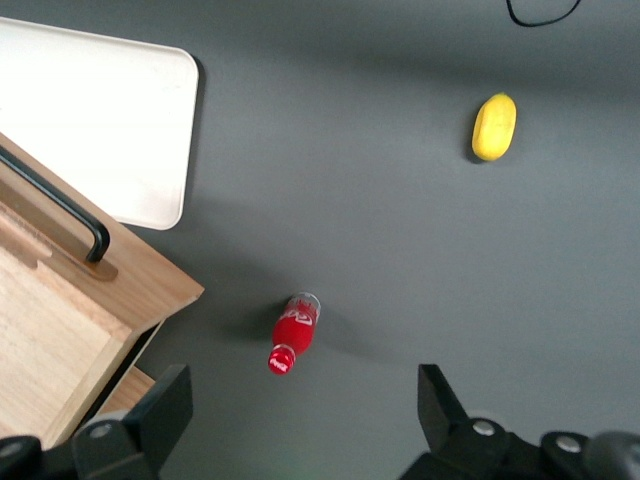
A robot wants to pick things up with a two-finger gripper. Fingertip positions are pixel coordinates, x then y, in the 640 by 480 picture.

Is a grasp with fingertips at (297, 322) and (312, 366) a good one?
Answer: No

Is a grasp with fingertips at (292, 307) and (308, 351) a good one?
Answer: No

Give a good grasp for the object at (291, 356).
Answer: [[265, 344], [304, 359]]

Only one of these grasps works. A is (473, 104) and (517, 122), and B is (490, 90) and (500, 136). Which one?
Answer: A

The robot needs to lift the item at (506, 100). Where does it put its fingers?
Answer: [[460, 125], [520, 133]]

